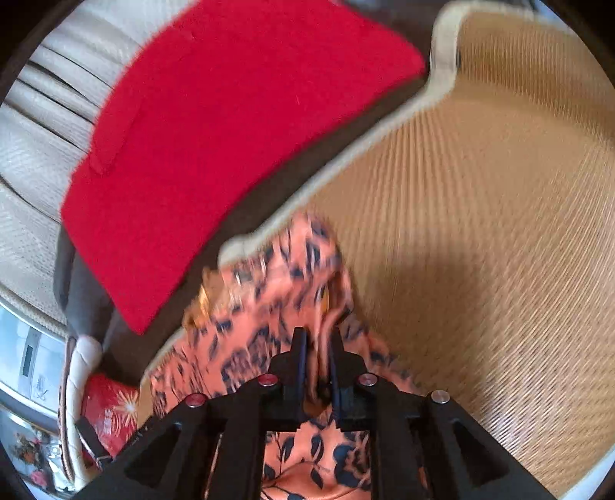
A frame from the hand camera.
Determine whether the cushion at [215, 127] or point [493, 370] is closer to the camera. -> point [493, 370]
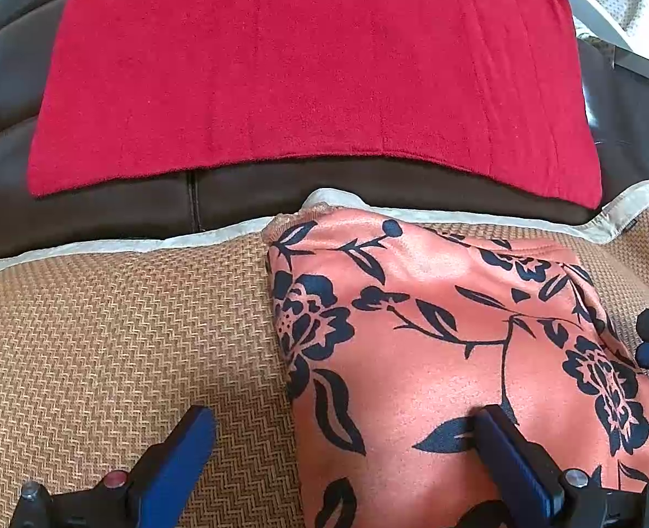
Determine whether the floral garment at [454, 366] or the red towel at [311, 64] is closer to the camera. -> the floral garment
